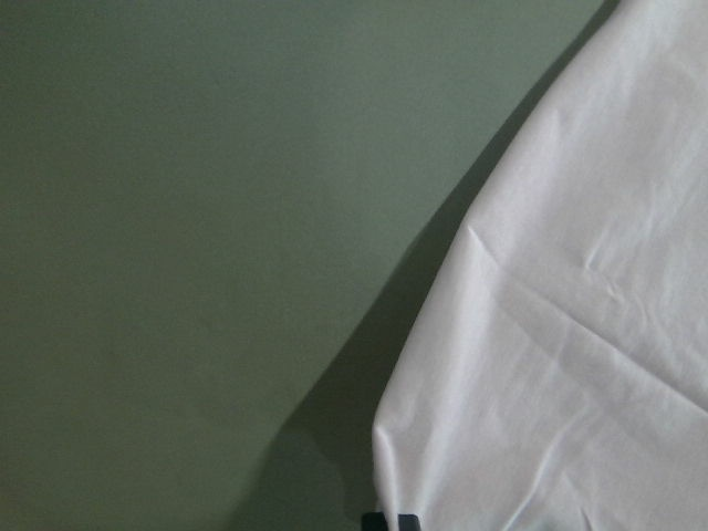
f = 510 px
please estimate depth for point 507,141 About 21.3 cm.
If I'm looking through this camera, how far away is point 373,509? About 19.6 cm.
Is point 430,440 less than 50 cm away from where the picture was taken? Yes.
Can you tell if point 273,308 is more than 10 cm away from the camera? Yes.
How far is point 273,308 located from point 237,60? About 10.0 cm.
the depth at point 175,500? About 19.0 cm.
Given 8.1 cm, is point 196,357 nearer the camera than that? No.
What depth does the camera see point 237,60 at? About 20.5 cm.
